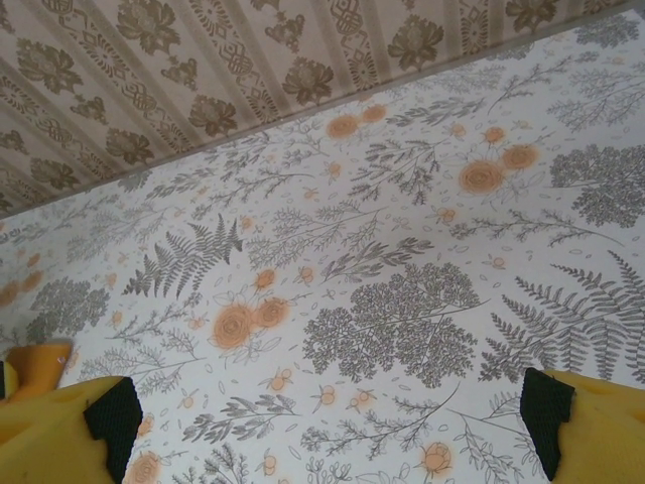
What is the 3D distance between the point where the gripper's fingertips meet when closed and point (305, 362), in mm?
260

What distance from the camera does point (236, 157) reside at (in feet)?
1.689

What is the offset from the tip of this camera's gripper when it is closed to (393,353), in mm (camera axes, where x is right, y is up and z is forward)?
(55, -56, 229)

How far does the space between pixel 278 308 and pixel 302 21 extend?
32.1 cm

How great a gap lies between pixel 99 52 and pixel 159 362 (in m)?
0.360

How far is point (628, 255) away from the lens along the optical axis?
0.302 meters

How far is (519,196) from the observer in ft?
1.173

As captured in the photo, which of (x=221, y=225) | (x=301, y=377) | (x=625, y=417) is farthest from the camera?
(x=221, y=225)

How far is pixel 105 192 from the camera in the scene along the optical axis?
573 mm

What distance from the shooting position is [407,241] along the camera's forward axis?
1.221 feet

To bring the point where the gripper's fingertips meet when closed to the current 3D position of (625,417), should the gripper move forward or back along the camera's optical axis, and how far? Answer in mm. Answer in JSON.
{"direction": "back", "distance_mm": 26}

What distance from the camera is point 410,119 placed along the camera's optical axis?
45.1cm

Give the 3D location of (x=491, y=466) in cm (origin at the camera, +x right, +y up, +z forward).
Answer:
(11.2, -15.2, 26.3)

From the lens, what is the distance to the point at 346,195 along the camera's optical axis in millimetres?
425

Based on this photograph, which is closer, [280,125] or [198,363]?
[198,363]

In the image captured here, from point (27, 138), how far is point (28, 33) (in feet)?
0.547

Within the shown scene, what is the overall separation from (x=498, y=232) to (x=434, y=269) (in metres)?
0.065

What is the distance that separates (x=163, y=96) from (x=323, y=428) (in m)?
0.442

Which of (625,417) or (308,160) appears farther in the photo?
(308,160)

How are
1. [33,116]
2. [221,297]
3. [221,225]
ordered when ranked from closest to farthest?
1. [221,297]
2. [221,225]
3. [33,116]

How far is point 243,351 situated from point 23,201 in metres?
0.532

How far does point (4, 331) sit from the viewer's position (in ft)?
1.608

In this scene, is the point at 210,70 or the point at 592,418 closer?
the point at 592,418

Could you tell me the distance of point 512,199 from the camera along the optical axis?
35.9 cm

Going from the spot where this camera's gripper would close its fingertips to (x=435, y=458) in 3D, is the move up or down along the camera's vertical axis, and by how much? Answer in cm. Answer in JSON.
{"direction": "down", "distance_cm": 11.7}

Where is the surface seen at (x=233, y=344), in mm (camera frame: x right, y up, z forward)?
(-88, -98, 375)

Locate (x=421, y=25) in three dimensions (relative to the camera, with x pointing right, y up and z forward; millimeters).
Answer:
(113, 254, 459)
